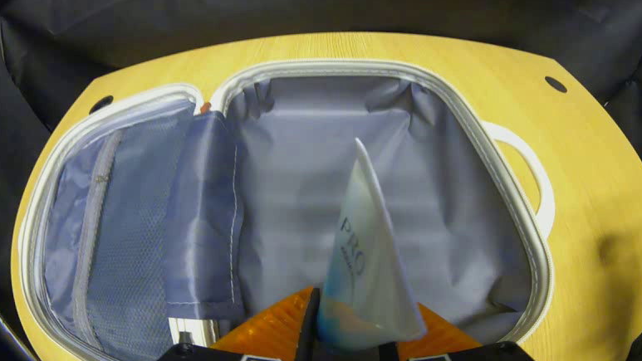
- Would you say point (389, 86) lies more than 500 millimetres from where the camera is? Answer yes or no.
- no
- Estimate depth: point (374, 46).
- It's about 38.3 centimetres away.
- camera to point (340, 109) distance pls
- Estimated at 26.3 centimetres.
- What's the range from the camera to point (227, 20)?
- Somewhere near 35.2 centimetres.
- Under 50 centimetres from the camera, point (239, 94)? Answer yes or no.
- yes
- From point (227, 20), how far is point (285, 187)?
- Looks like 37.0 centimetres.
